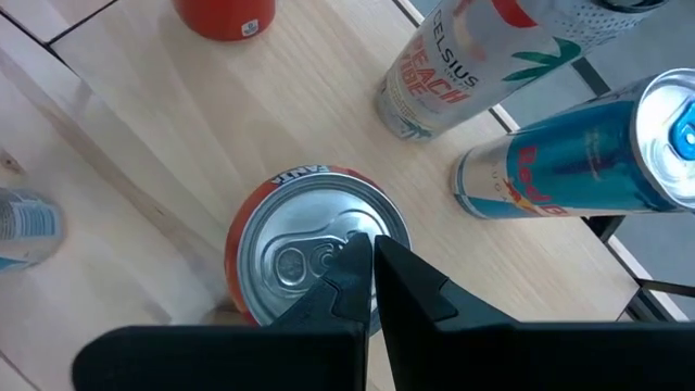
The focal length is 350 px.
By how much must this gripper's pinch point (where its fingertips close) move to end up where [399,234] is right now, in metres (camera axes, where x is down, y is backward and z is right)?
(-0.003, -0.018, 0.009)

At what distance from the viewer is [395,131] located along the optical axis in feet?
0.775

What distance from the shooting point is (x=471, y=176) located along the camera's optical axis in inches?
8.73

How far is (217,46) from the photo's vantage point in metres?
0.228

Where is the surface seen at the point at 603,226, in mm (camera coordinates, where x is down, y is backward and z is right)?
(28, -287, 213)

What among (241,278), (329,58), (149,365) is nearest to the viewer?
(149,365)

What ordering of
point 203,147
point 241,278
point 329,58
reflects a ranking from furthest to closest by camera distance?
point 329,58, point 203,147, point 241,278

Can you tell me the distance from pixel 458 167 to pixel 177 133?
0.184 m

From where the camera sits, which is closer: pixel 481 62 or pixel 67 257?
pixel 481 62

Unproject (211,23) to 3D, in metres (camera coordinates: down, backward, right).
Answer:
(-0.096, -0.200, -0.076)

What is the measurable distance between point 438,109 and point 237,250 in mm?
124

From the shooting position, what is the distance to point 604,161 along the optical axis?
133 millimetres

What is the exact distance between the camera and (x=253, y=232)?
11.9cm

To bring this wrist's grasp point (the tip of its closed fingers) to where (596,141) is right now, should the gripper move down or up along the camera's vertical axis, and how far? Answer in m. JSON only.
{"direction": "up", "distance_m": 0.038}

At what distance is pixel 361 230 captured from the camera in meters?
0.124

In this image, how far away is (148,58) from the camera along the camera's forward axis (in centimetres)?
21.9

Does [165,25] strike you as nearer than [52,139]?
Yes

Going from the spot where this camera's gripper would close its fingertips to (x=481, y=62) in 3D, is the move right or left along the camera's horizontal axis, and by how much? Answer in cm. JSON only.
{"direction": "right", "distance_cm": 4.3}

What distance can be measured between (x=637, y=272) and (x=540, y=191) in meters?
0.205

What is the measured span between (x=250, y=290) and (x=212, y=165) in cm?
12.7

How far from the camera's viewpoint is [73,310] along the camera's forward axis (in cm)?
23.7

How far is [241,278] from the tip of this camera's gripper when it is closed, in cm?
4.6

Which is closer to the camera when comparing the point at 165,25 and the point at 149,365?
the point at 149,365

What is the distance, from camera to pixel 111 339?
34mm

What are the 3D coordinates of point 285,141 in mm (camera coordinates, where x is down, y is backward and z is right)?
(-33, -230, -39)

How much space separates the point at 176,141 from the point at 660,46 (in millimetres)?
2032

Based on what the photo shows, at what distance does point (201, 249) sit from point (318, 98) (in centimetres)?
13.8
